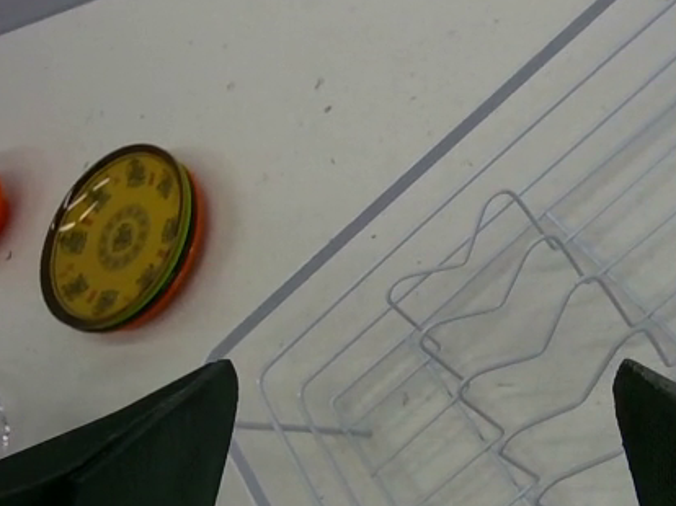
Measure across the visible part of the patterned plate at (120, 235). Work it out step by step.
Actual span ≈ 14.8 cm
Opposite edges: (68, 324), (170, 157)
Apparent span = sqrt((170 - 68)^2 + (324 - 157)^2) = 196 px
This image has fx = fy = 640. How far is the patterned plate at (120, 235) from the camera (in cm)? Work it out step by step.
Distance = focal length * actual span / apparent span = 640 * 14.8 / 196 = 48.3 cm
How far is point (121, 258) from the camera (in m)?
0.490
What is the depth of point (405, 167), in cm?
44.0
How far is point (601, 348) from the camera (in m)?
0.350
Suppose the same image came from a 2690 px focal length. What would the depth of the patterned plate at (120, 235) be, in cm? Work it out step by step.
Distance = focal length * actual span / apparent span = 2690 * 14.8 / 196 = 203.1 cm
